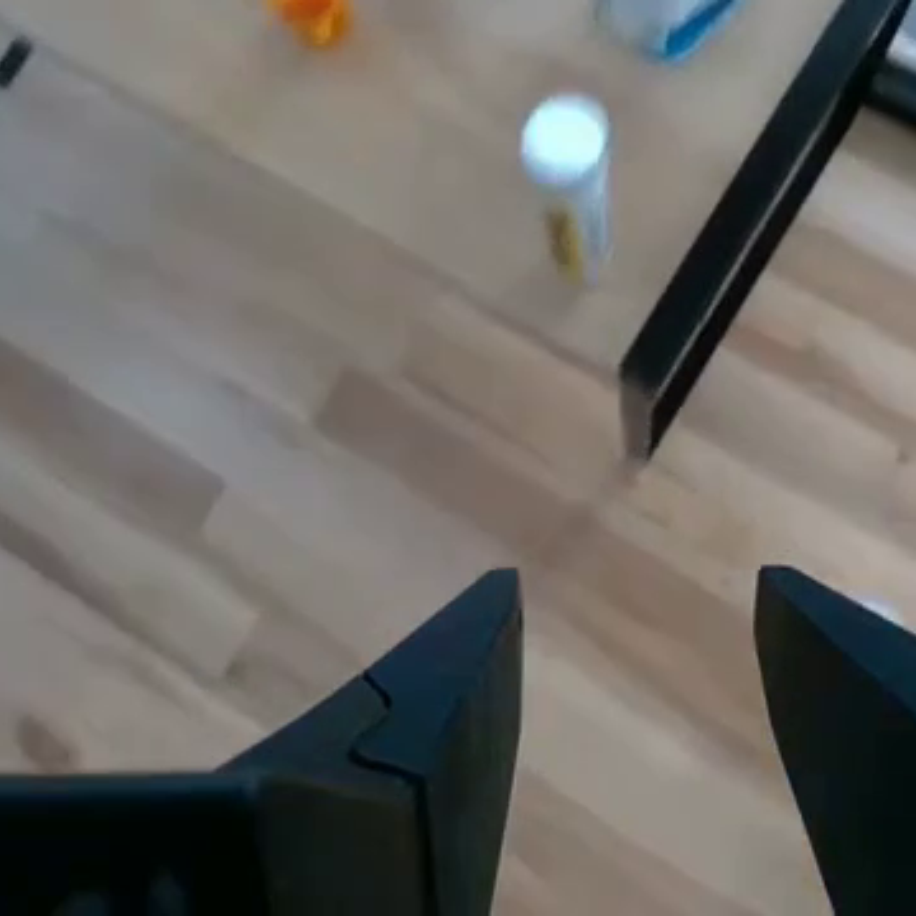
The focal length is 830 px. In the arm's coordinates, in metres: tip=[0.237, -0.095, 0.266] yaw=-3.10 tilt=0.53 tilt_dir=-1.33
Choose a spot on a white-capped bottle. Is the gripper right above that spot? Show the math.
White-capped bottle: at (566, 128)
Going straight down, the gripper lands at: (663, 593)
Error right in the picture ≈ -0.019 m
Error up in the picture ≈ 0.103 m
Picture right, in the arm's axes = (cos(yaw), sin(yaw)) = (cos(-3.10), sin(-3.10)) = (-0.999, -0.042)
Picture up, in the arm's axes = (-sin(yaw), cos(yaw)) = (0.042, -0.999)
Move = error right × picture right + error up × picture up = -0.019 × (-0.999, -0.042) + 0.103 × (0.042, -0.999) = (0.023, -0.102) m
New position = tip + move = (0.237, -0.095) + (0.023, -0.102) = (0.260, -0.197) m
Length of the move = √(0.023² + (-0.102)²) = 0.105 m
Lined up (within 0.02 m)? 0.105 ≥ 0.02, so no
